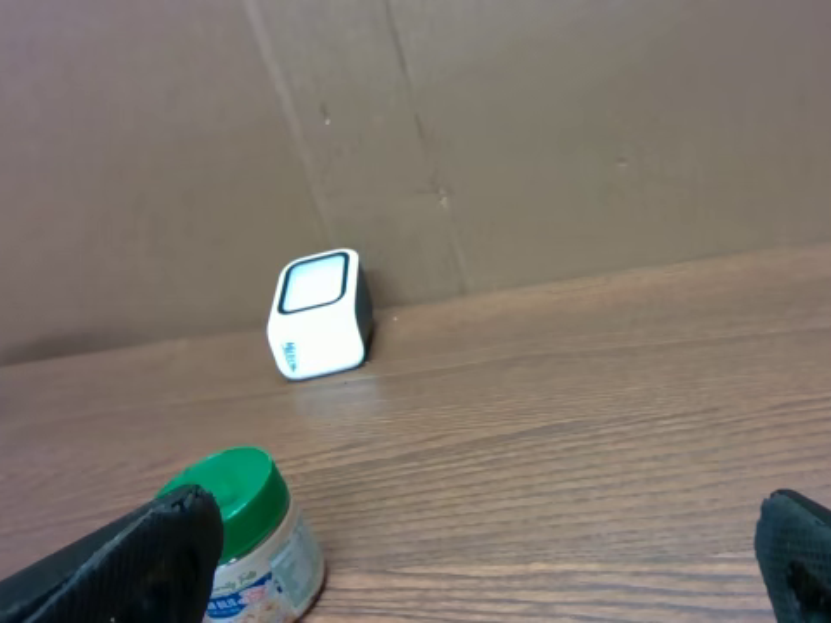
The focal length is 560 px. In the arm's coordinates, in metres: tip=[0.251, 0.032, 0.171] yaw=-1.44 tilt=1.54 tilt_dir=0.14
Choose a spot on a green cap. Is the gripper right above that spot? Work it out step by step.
Green cap: at (238, 475)
Spot straight below the gripper: below the image
Gap right in the image ≈ -0.160 m
Gap up in the image ≈ 0.154 m
Image right, in the arm's axes = (cos(yaw), sin(yaw)) = (cos(-1.44), sin(-1.44)) = (0.130, -0.991)
Image up, in the arm's axes = (-sin(yaw), cos(yaw)) = (0.991, 0.130)
Move = gap right · image right + gap up · image up = -0.160 · (0.130, -0.991) + 0.154 · (0.991, 0.130) = (0.132, 0.179) m
Goal = tip + move = (0.251, 0.032) + (0.132, 0.179) = (0.383, 0.211) m
Distance to move = √(0.132² + 0.179²) = 0.222 m
Lined up (within 0.02 m)? 0.222 ≥ 0.02, so no
